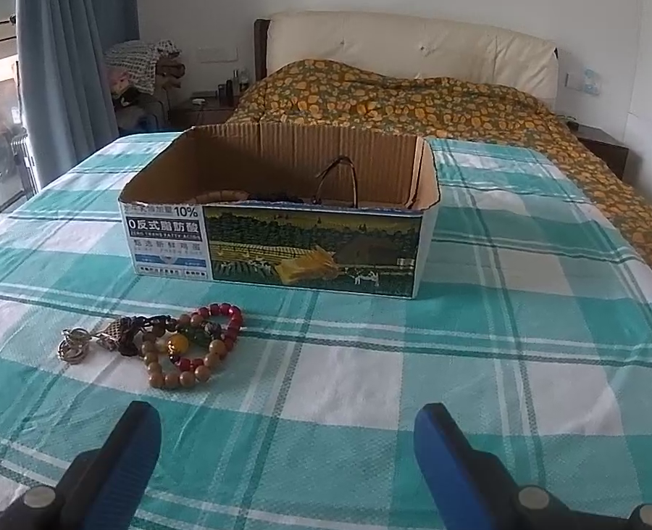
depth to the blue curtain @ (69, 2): 1.47 meters.
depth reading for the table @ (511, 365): 0.31 meters.
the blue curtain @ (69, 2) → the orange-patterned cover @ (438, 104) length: 1.77 meters.
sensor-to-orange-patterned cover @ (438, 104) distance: 1.99 meters.
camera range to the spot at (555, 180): 0.65 meters.
